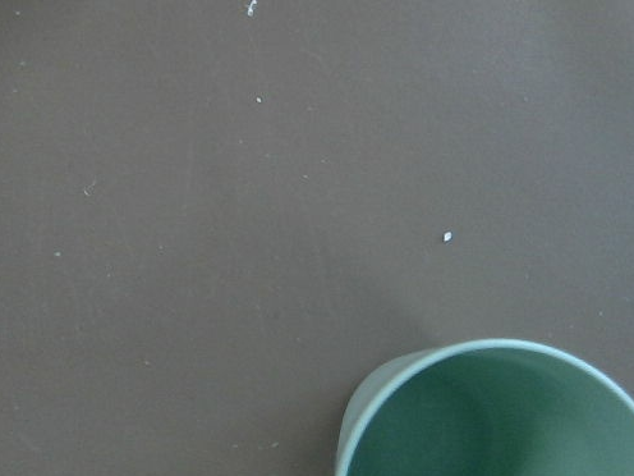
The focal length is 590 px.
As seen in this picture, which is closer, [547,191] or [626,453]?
[626,453]

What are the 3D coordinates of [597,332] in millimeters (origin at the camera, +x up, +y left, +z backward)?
(-34, -102, -217)

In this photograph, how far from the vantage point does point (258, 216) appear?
214 mm

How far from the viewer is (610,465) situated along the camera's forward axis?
0.159m

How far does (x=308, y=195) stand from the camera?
216mm

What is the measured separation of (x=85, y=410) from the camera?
20.2cm

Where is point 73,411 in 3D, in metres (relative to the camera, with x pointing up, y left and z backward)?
(-0.058, 0.081, -0.201)

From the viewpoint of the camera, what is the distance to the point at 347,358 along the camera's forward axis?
210 millimetres

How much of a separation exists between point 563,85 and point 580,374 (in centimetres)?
11.8

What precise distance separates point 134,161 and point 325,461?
0.406 ft

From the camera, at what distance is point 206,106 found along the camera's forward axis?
217mm

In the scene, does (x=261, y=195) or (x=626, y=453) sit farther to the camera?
(x=261, y=195)

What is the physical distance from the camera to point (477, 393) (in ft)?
0.672

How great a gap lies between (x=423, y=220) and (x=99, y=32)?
0.138 m

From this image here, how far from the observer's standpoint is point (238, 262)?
21.1 centimetres

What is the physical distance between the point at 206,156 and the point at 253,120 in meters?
0.022

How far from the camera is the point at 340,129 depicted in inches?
8.65

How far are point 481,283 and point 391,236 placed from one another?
3.7cm

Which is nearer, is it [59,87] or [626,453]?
[626,453]

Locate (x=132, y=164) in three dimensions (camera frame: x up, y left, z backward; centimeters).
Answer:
(2.6, 6.6, -21.3)

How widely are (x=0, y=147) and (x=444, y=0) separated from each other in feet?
0.570
